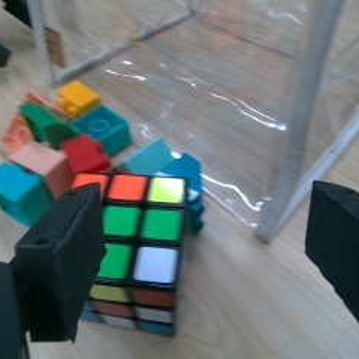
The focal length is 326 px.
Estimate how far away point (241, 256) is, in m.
0.191
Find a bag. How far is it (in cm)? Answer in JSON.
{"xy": [265, 82], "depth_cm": 30.1}
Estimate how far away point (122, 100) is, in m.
0.291
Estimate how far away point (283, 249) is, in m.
0.193
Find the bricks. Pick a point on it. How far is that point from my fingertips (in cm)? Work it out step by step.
Where the fingertips would meet: at (203, 204), depth ≈ 11.2 cm
Bricks: at (63, 138), depth ≈ 21.3 cm
Forward = object depth - fingertip depth = 21.3 - 11.2 = 10.1 cm
Right of the fingertips ≈ -8.3 cm
Down from the fingertips ≈ -3.6 cm
Distance = √(forward² + right² + down²) = √(10.1² + (-8.3)² + (-3.6)²) = 13.6 cm
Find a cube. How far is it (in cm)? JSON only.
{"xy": [138, 239], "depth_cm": 13.7}
